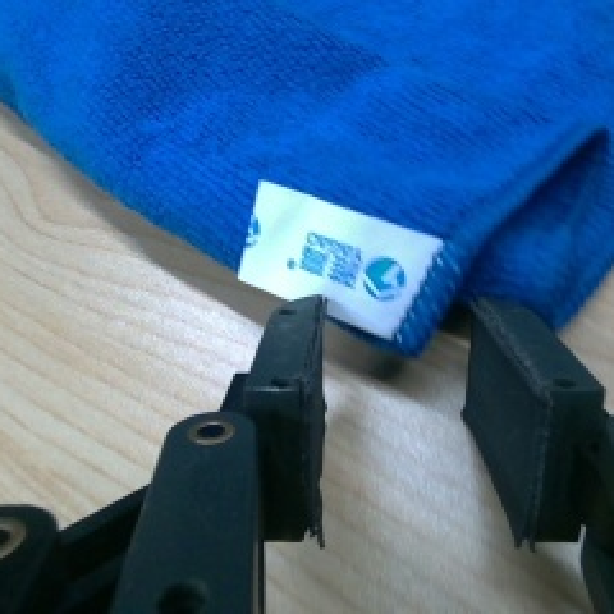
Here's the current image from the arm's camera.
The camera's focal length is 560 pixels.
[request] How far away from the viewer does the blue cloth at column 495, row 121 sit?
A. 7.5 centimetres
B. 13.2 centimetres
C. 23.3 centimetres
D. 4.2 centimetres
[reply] B. 13.2 centimetres
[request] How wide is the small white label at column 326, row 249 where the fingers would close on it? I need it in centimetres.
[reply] 1.5 centimetres.
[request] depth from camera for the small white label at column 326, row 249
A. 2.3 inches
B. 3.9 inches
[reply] B. 3.9 inches
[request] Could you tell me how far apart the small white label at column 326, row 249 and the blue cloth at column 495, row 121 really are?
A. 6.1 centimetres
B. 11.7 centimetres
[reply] A. 6.1 centimetres
